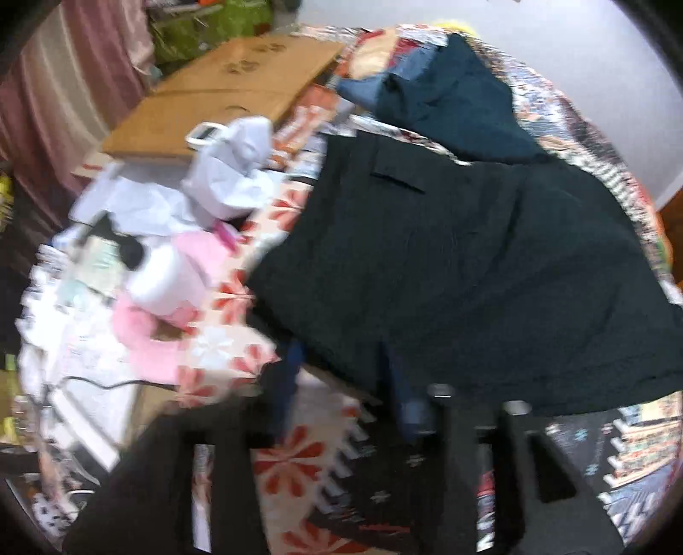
est. distance point (x=383, y=197) to point (x=144, y=329) (cm):
30.1
point (x=334, y=322) camera range (cm):
12.7
point (x=144, y=329) distance to camera (cm):
24.5
camera range to point (x=119, y=296) (cm):
24.6
measured depth of point (x=155, y=370) (cm):
22.6
camera proximity point (x=433, y=429) vs point (x=383, y=197):
point (x=433, y=429)
distance from point (x=433, y=429) to point (x=254, y=184) (cm):
29.4
